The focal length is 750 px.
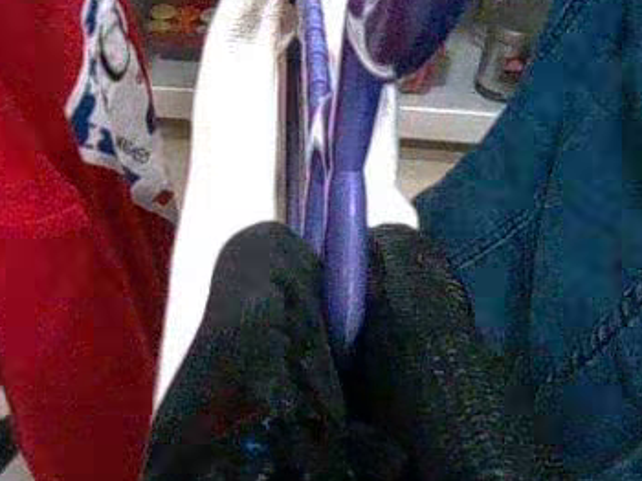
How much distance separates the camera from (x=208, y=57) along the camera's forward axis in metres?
0.149

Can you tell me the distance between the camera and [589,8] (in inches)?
12.63

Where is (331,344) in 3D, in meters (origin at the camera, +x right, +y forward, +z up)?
(0.001, 0.077, -0.011)

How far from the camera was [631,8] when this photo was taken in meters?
0.289

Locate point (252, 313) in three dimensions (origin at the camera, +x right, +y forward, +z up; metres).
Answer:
(-0.006, 0.068, -0.007)

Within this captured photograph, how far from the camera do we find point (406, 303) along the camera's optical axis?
7.5 centimetres

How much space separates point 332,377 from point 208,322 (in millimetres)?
13

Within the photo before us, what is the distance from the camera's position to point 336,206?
8.1cm

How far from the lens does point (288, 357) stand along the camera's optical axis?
6.4 centimetres

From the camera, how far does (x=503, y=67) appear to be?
106.9 cm

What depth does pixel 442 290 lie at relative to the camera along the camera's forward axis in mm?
77

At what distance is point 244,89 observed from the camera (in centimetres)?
14.4

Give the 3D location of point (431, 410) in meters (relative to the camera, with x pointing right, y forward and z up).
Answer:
(0.009, 0.065, -0.014)
